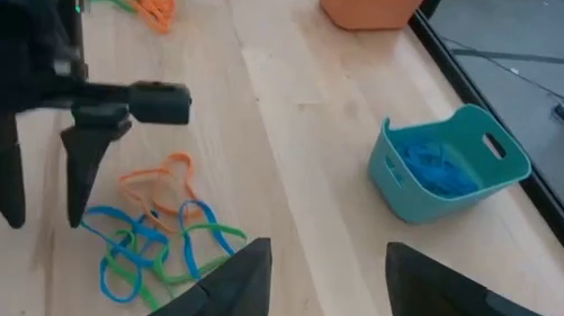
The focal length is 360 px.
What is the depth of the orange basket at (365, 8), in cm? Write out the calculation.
Physical size ~ 14.3 cm
Opposite edges: (323, 8), (417, 8)
Apparent size = 417 - 323 = 94 px
Depth = focal length * physical size / apparent size = 360 * 14.3 / 94 = 54.8 cm
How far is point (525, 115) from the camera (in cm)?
215.8
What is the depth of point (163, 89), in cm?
21.2
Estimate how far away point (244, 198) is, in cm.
32.8
